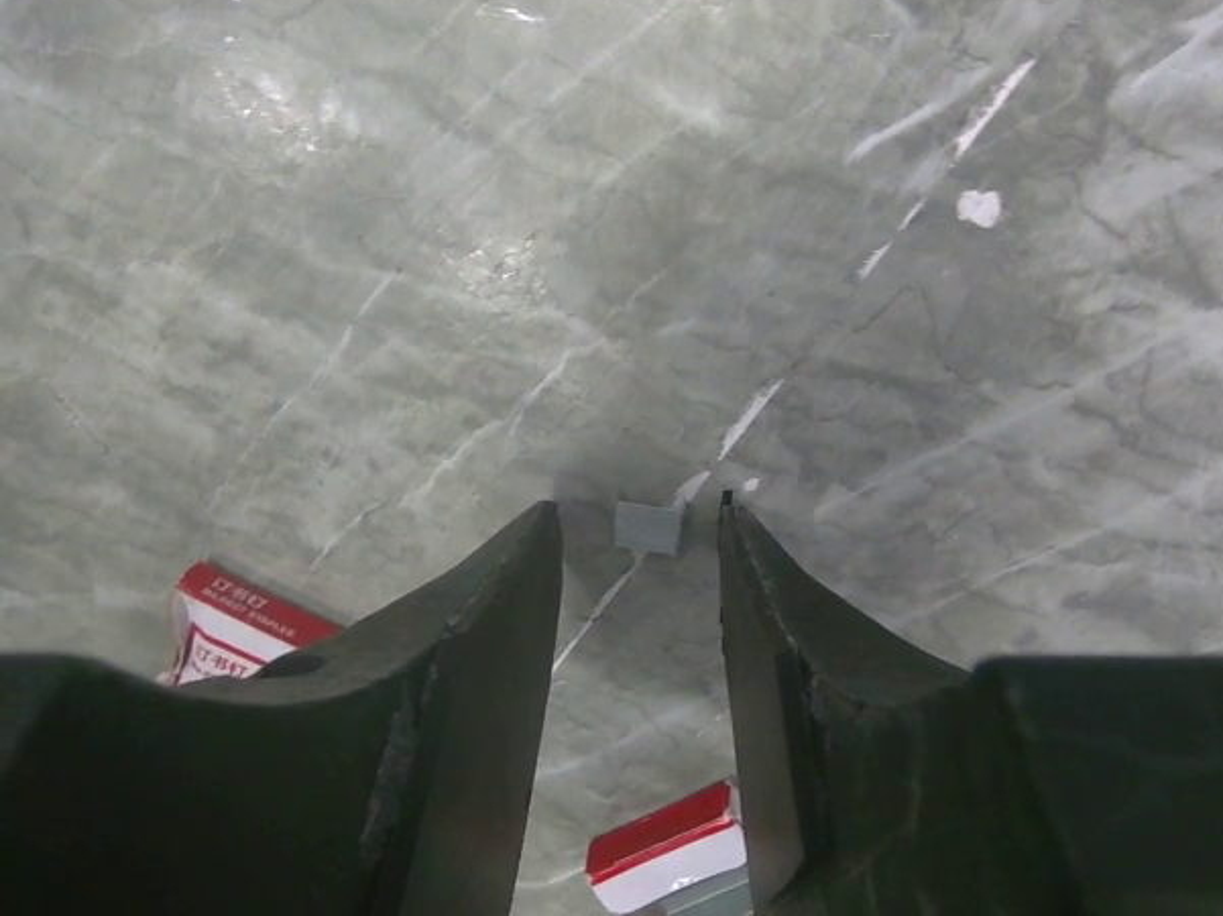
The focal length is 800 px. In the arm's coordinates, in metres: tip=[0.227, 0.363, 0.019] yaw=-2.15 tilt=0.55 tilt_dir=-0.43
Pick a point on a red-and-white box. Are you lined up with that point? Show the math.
Red-and-white box: at (684, 843)
Where the gripper would land: (639, 515)
Error right in the image ≈ 0.009 m
Error up in the image ≈ -0.072 m
Image right, in the arm's axes = (cos(yaw), sin(yaw)) = (cos(-2.15), sin(-2.15)) = (-0.547, -0.837)
Image up, in the arm's axes = (-sin(yaw), cos(yaw)) = (0.837, -0.547)
Move = error right × image right + error up × image up = 0.009 × (-0.547, -0.837) + (-0.072) × (0.837, -0.547) = (-0.065, 0.032) m
Target = tip + move = (0.227, 0.363) + (-0.065, 0.032) = (0.162, 0.395) m
Distance to move = √((-0.065)² + 0.032²) = 0.072 m
Lined up (within 0.02 m)? 0.072 ≥ 0.02, so no
